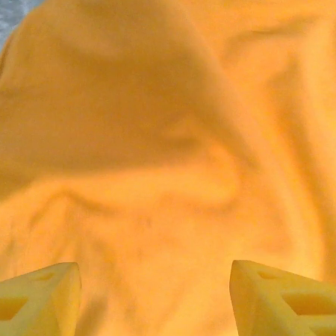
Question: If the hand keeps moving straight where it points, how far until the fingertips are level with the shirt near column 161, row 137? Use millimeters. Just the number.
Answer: 65

